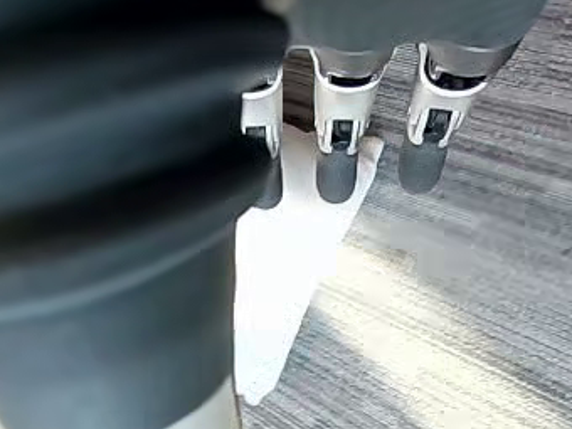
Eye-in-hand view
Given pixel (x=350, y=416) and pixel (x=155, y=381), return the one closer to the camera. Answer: pixel (x=155, y=381)
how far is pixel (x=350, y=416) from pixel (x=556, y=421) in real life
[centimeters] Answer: 22.6
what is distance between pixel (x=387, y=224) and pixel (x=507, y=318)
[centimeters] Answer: 16.0
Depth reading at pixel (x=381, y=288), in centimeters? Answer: 58.5
